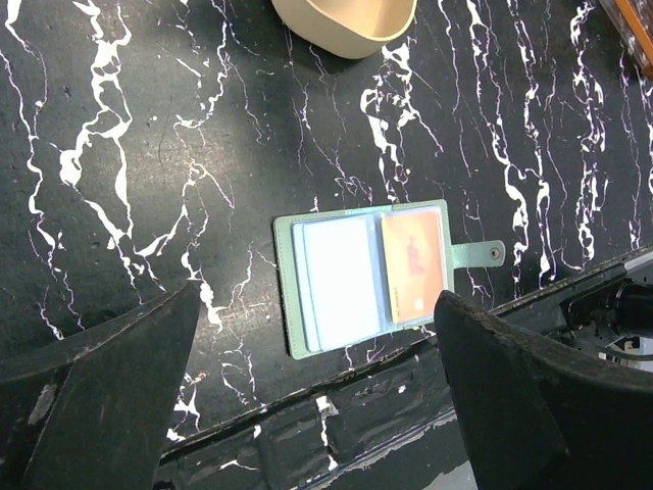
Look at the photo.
The separation between the fingertips and the orange credit card measures 8 in.
Along the gripper's pointing direction, the card holder near (363, 273) lies ahead of the fingertips by 4 in.
To reach the card holder near (363, 273), the hand has to go right.
